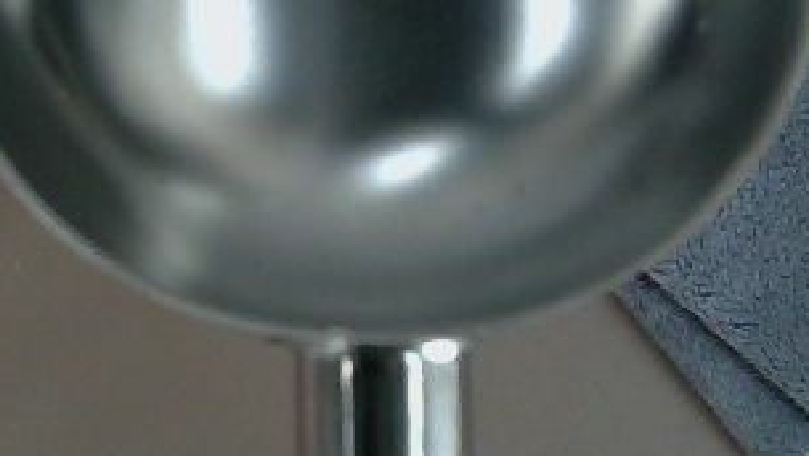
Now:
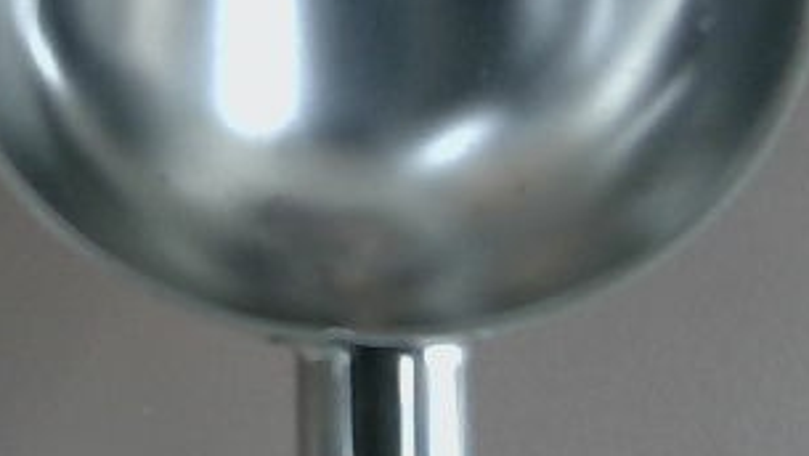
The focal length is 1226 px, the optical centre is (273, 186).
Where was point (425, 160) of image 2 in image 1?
moved
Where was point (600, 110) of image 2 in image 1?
moved
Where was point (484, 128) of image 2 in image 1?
moved
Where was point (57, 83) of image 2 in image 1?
moved
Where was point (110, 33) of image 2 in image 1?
moved
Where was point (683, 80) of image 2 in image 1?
moved
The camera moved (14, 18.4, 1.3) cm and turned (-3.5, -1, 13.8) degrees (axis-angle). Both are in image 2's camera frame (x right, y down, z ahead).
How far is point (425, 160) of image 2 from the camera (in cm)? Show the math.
Same point in image 1: it moved, so can't triangulate
Depth ≈ 14.3 cm
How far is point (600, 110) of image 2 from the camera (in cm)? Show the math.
Same point in image 1: it moved, so can't triangulate
Depth ≈ 15.2 cm
